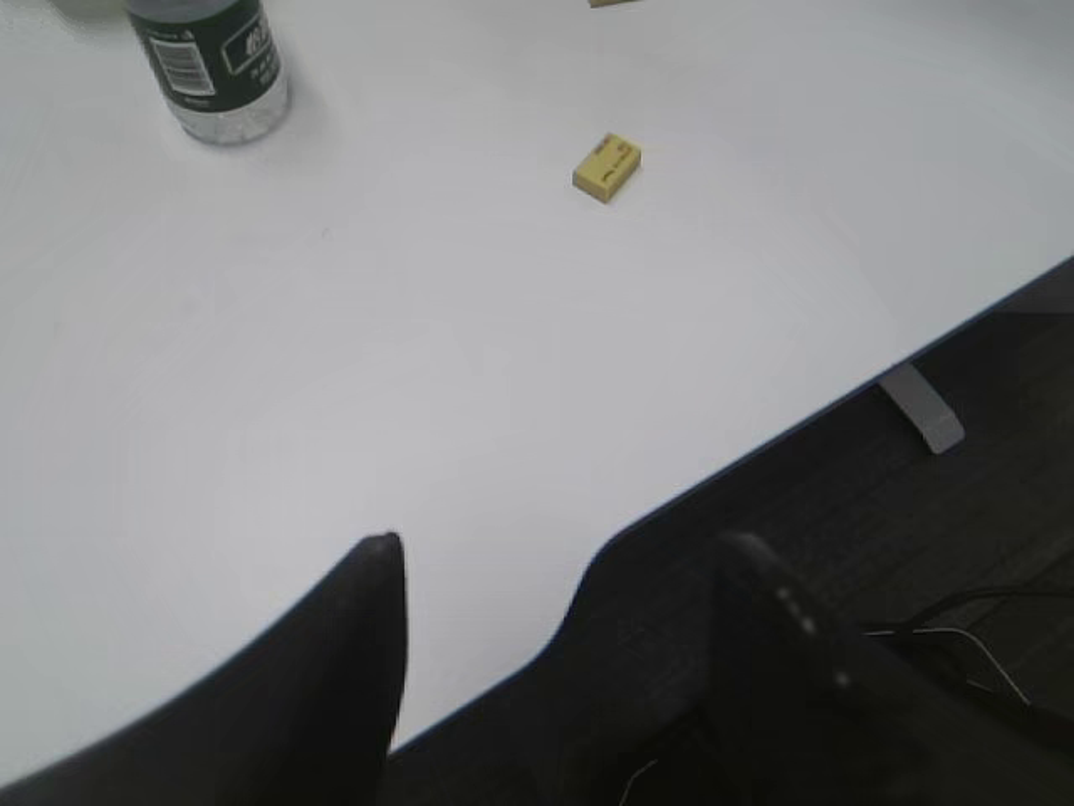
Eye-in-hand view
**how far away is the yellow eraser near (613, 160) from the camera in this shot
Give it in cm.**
40.3

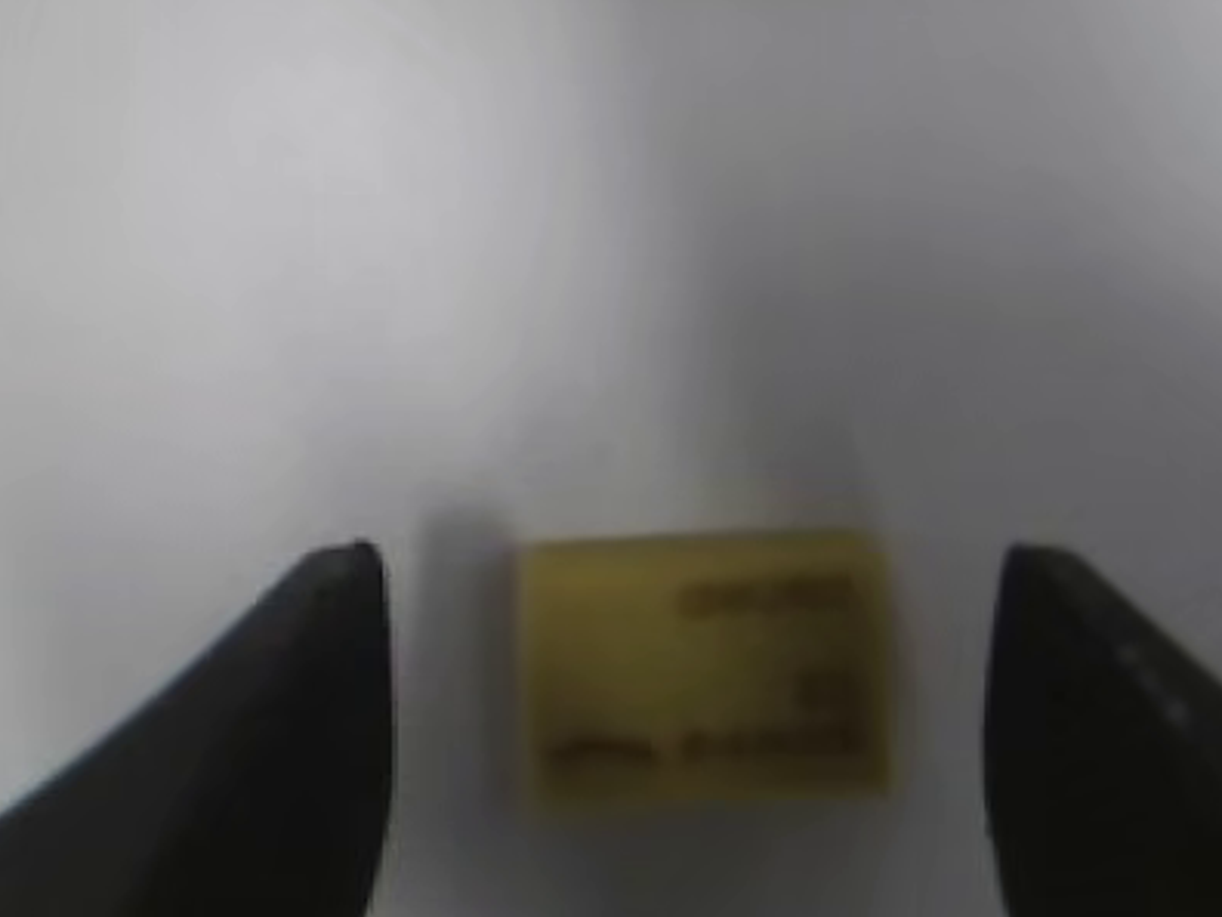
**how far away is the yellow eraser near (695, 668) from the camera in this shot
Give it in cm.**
13.8

